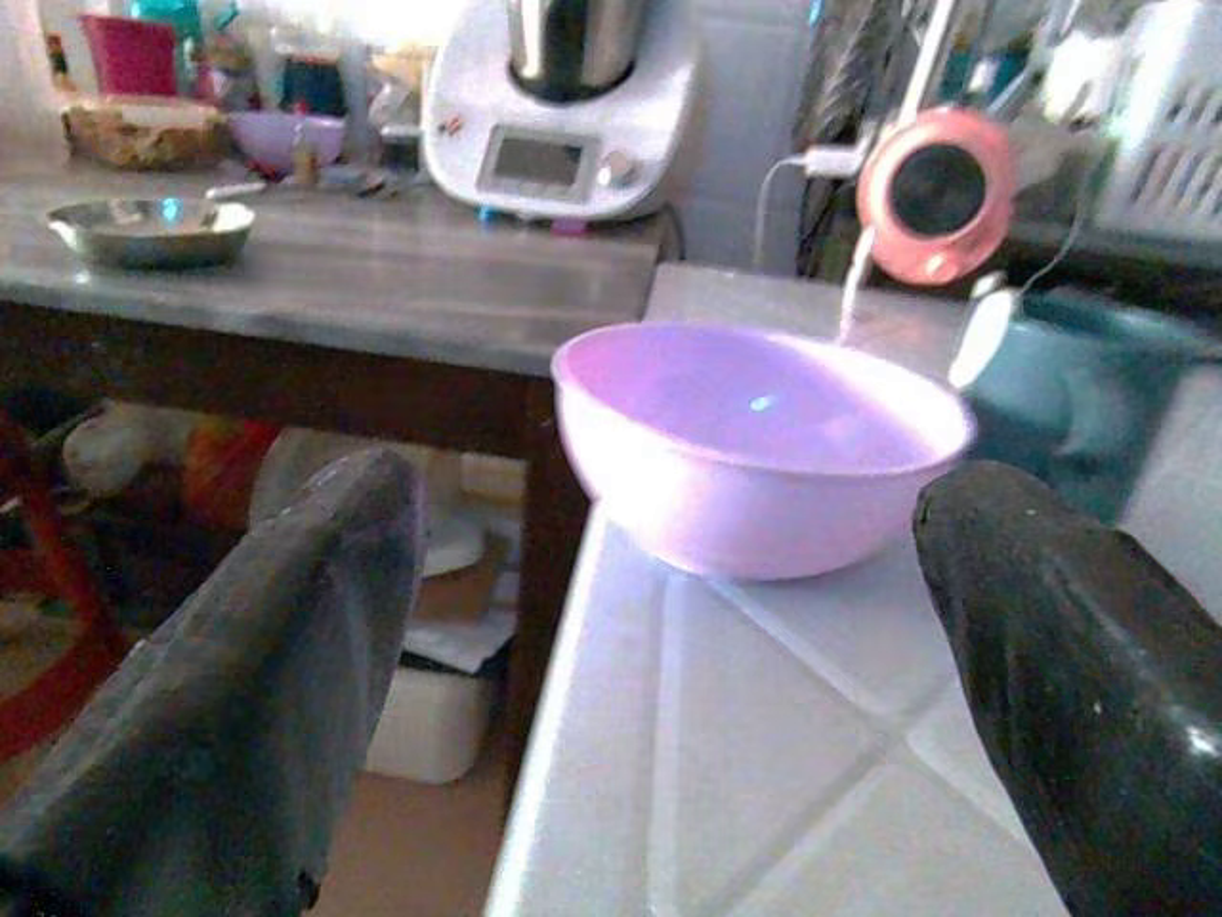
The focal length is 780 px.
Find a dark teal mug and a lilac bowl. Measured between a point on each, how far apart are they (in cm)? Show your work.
Dark teal mug: pixel (1066, 373), depth ~ 26.9 cm
Lilac bowl: pixel (694, 453), depth ~ 21.7 cm
Gap across the image ~ 13.8 cm
Depth gap = 26.9 - 21.7 = 5.2 cm
Distance = sqrt(gap across the image**2 + depth gap**2) = sqrt(13.8**2 + 5.2**2) = 14.7 cm
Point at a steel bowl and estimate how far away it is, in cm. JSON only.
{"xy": [176, 237], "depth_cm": 53.4}
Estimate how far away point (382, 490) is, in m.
0.087
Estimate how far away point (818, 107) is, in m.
0.864
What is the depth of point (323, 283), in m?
0.565
